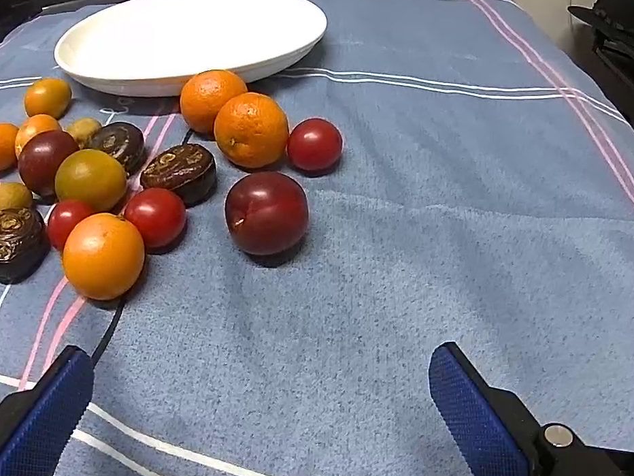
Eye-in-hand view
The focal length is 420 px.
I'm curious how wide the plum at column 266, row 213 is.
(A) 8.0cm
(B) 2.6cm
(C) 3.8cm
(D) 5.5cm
C

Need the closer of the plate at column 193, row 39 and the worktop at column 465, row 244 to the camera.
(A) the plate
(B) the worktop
B

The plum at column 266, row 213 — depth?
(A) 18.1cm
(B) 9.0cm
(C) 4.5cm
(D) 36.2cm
A

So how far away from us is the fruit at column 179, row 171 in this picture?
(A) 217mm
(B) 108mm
A

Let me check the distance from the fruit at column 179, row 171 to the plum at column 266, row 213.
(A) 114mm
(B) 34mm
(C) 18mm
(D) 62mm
D

